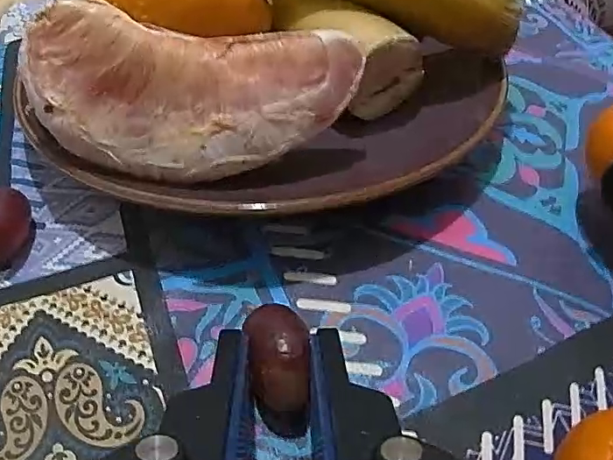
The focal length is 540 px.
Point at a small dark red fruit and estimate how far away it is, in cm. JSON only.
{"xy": [278, 386], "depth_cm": 11.8}
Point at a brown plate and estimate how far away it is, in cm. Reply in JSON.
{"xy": [281, 194], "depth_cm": 14.8}
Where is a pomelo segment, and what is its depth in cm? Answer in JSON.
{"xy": [185, 102], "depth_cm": 14.9}
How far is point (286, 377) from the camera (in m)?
0.12
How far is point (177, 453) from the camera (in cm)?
7.4
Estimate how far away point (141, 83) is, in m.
0.15
